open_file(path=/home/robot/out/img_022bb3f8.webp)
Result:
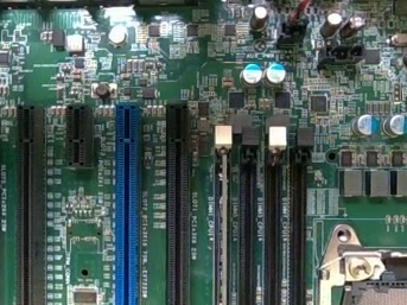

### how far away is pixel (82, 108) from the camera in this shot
0.191 meters

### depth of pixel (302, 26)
0.180 meters

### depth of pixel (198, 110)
0.196 meters

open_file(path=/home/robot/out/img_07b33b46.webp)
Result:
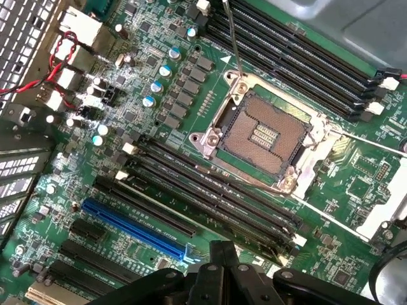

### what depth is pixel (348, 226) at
0.209 meters

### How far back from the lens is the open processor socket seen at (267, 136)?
0.203 meters

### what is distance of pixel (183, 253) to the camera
0.199 meters

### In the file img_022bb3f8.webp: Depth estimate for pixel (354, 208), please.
0.192 meters

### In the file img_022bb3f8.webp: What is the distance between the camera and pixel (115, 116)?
0.189 meters

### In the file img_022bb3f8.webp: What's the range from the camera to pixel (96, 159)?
0.196 meters

